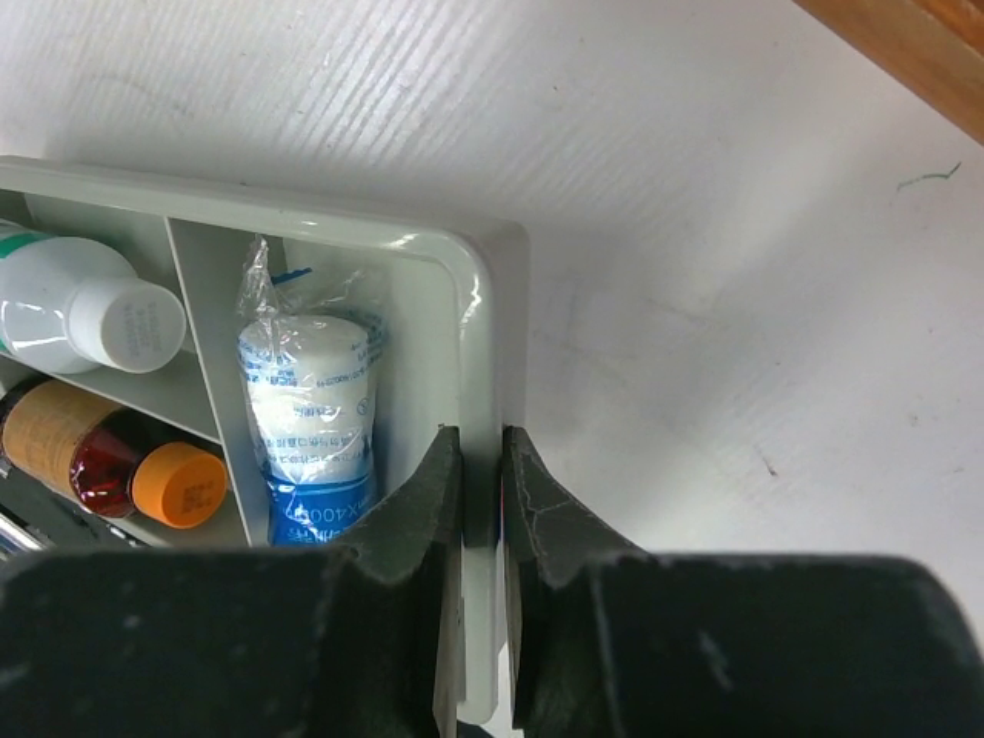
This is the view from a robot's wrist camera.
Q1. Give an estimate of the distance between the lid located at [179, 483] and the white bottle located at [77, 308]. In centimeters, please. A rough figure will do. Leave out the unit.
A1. 7

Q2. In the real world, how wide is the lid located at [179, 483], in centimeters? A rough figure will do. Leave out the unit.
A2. 3

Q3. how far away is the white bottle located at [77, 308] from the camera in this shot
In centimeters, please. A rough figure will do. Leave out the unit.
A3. 18

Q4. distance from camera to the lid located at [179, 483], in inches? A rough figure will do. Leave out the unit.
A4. 8

